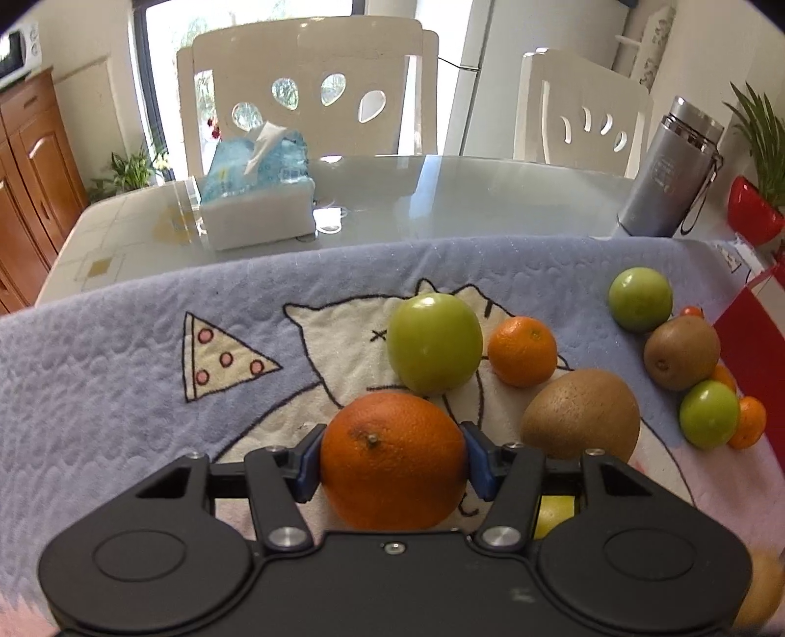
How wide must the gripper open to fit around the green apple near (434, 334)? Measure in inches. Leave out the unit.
1.8
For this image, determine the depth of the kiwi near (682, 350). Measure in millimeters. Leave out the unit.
183
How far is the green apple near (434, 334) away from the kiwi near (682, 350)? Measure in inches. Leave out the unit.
6.7
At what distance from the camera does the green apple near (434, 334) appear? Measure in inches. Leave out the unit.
6.5
